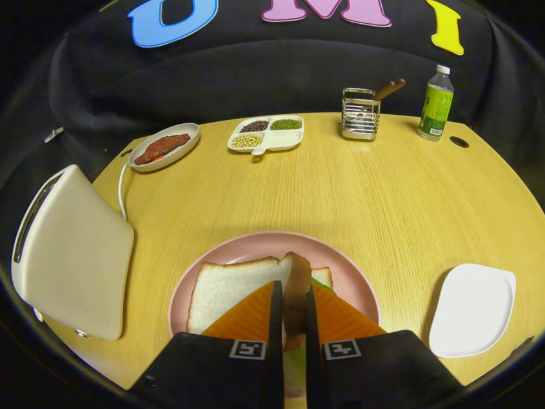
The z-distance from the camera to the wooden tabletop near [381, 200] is 271 mm.
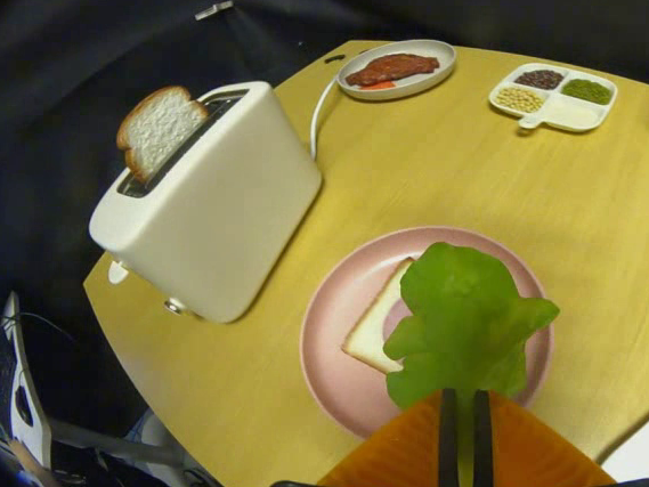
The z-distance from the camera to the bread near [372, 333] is 269 mm.
